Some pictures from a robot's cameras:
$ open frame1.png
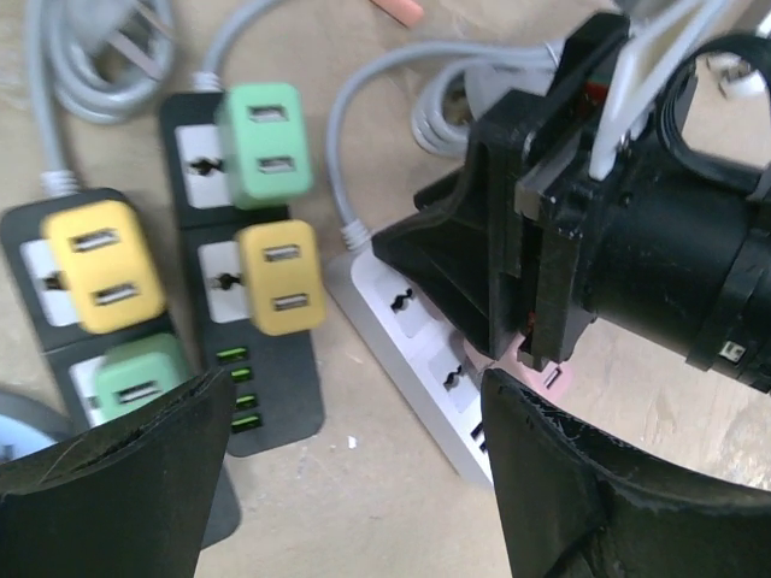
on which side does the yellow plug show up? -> left
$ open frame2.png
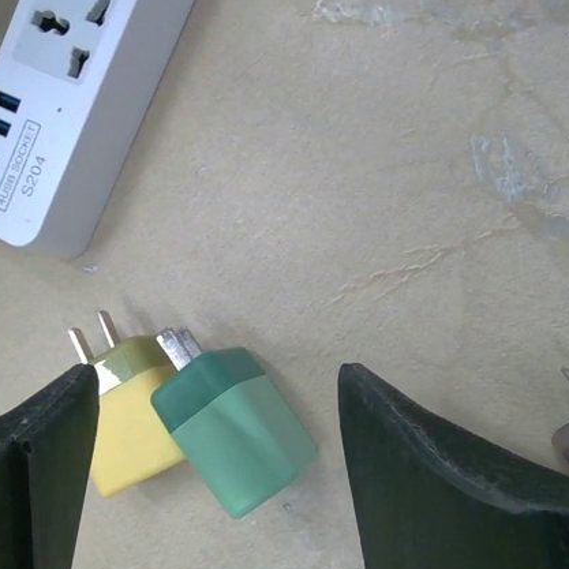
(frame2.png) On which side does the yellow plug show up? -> left
